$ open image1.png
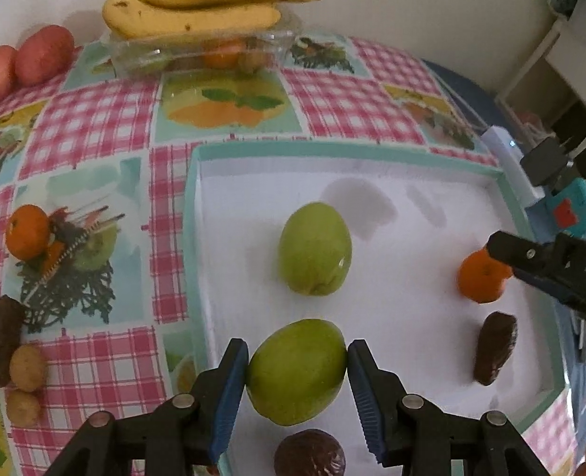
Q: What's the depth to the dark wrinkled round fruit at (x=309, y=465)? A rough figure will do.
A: Around 10 cm.
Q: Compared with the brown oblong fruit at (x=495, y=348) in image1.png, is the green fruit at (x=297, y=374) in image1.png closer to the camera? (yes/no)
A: Yes
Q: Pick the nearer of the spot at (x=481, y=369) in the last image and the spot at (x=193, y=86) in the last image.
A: Pretty sure it's the spot at (x=481, y=369) in the last image.
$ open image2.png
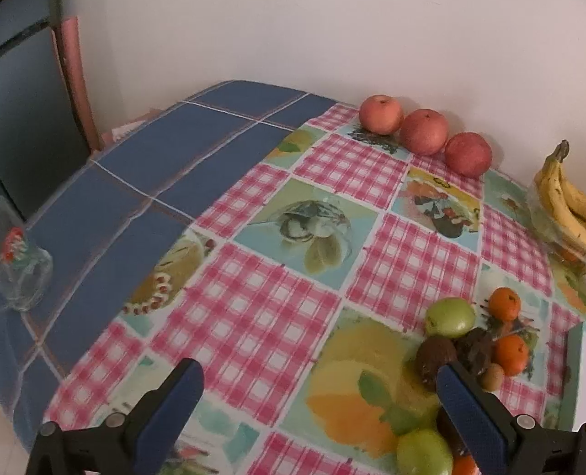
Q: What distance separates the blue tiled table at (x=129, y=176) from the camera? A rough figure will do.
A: It's 34 cm away.
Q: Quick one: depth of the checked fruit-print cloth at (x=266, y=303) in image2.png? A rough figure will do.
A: 23 cm, roughly.
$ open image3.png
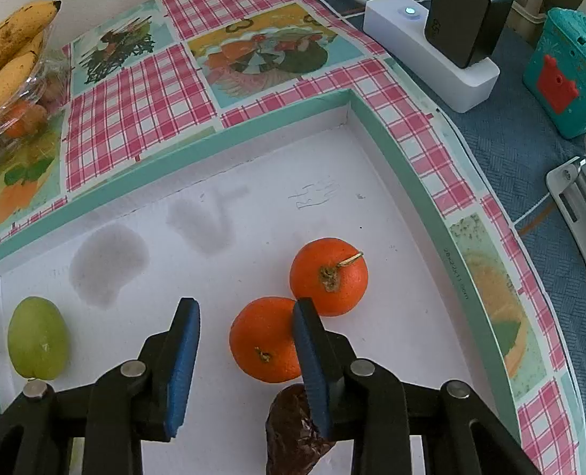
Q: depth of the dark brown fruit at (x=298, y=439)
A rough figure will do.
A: Roughly 12 cm.
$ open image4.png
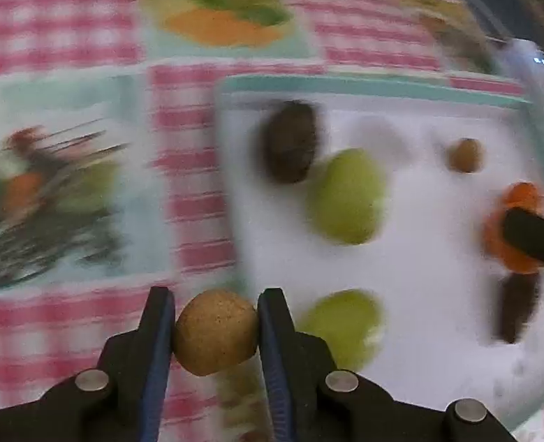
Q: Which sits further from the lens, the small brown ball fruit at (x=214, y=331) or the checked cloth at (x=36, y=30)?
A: It's the checked cloth.
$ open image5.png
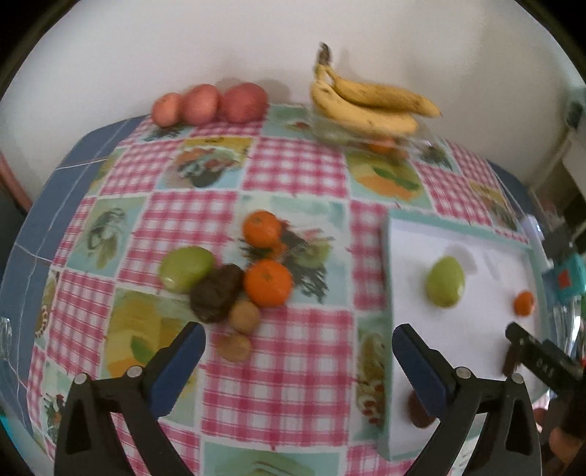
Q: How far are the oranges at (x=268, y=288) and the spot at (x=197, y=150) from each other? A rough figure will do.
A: Around 24 cm, point to point.
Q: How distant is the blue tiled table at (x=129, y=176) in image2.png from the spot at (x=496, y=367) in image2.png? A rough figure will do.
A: Just about 48 cm.
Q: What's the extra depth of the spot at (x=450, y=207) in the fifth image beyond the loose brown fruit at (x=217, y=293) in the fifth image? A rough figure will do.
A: Roughly 9 cm farther from the camera.
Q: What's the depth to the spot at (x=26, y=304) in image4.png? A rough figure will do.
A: Its depth is about 17 cm.
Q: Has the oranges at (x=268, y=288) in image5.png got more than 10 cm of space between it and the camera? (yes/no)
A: Yes
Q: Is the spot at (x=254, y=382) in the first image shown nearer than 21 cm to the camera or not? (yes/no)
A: Yes
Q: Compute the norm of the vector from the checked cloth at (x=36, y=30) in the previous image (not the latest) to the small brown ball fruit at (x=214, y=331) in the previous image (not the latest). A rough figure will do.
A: I'd say 22 cm.
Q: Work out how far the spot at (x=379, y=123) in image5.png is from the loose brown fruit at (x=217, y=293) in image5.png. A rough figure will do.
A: It's about 28 cm.
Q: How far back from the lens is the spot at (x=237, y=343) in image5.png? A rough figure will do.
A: About 16 cm.
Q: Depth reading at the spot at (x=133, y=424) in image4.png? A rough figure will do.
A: Looks like 7 cm.
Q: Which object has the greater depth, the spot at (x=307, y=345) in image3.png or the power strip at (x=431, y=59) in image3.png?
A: Farther: the power strip at (x=431, y=59) in image3.png
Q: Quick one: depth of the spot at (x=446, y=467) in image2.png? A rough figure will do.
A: 12 cm from the camera.
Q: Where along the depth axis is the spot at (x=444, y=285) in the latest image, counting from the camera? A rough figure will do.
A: It's about 17 cm away.
